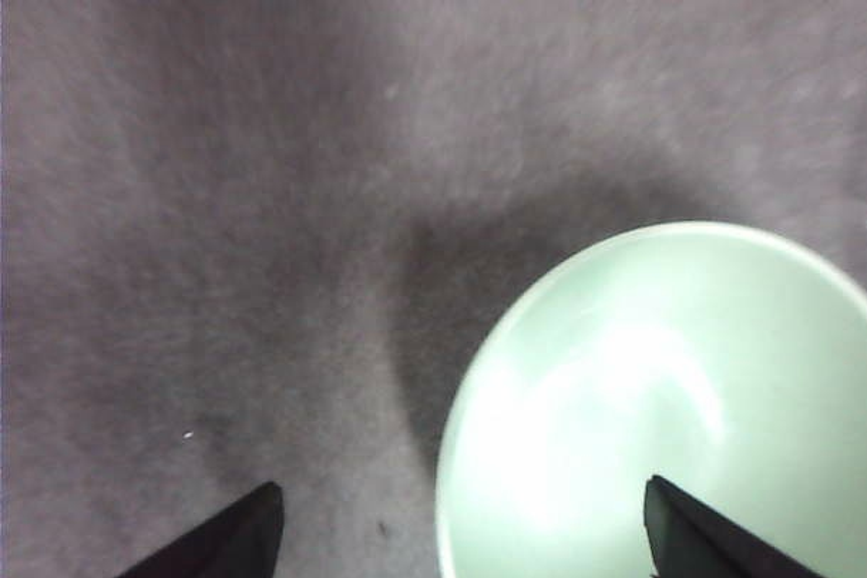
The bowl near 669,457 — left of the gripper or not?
No.

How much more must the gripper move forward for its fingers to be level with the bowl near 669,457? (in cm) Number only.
7.7

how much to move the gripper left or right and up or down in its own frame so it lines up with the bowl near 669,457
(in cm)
right 6.4; down 3.7

